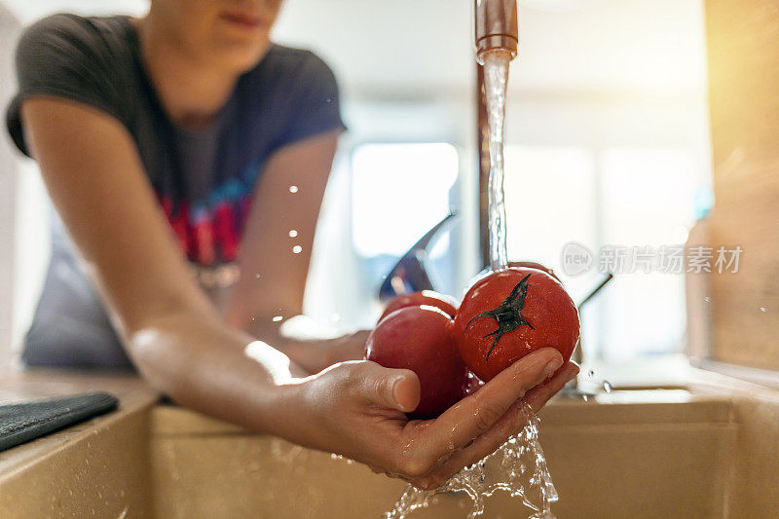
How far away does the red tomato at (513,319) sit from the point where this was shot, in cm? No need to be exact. 46 centimeters.
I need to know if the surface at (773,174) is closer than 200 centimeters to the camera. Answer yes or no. Yes.
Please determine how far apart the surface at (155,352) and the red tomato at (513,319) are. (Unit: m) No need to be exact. 0.35 meters.
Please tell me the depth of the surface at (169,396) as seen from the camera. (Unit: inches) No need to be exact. 26 inches.
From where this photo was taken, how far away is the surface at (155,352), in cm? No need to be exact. 67 centimeters.
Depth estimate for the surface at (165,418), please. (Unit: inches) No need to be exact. 25 inches.
